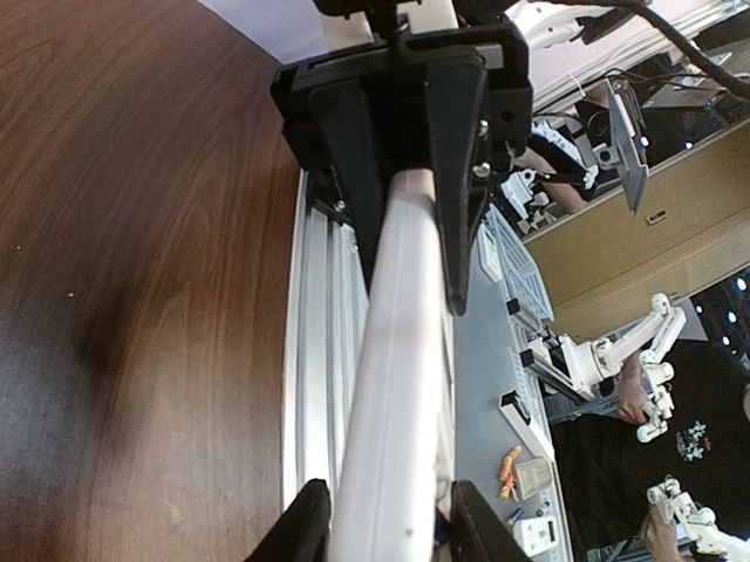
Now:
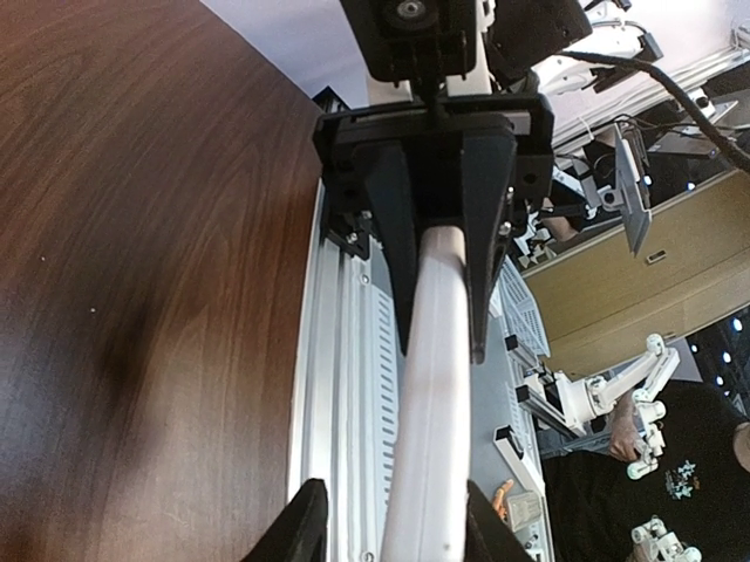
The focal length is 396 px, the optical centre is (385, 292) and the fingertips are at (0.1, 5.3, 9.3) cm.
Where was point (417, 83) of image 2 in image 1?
[370, 13]
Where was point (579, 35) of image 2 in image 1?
out of view
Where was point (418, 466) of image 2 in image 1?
[375, 428]
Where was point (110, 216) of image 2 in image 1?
[86, 198]
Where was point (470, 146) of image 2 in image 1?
[435, 79]
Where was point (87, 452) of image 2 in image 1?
[71, 440]
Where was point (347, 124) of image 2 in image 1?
[304, 71]
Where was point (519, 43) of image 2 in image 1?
out of view
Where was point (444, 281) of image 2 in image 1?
[412, 222]
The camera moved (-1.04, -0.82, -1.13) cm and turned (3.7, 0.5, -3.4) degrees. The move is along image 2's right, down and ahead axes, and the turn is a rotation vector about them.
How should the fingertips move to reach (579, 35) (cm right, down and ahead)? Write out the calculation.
Match in image 1: out of view, so can't triangulate
Depth by eye ≈ 15.5 cm
Right of the camera ≈ 9.9 cm
Down from the camera ≈ -13.1 cm
Offset = (right, down, depth) − fingertips = (9.9, -13.1, 15.5) − (0.1, 5.3, 9.3) = (9.8, -18.4, 6.2) cm
Would the fingertips close on that exact spot? no
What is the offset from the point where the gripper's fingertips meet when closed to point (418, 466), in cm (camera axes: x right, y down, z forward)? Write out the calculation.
Match in image 1: (375, 428)
Lens distortion: small
Corrected for the turn = (375, 428) rotated by (-3.7, -0.5, 3.4) degrees = (362, 456)
Shift in x = 362 − 418 = -56 px
Pixels from centre = 362 − 385 = -23 px
Depth = (focal length × move right − pixels from centre × move ahead) / shift = (396 × (-1.04) − (-23) × (-1.13)) / (-56) = (-411.84 − 25.99) / (-56) = -437.83 / (-56) = 7.8 cm
Right of the camera ≈ 0.7 cm
Down from the camera ≈ 3.7 cm
Offset = (right, down, depth) − fingertips = (0.7, 3.7, 7.8) − (0.1, 5.3, 9.3) = (0.6, -1.6, -1.5) cm
Would the fingertips close on that exact spot? no
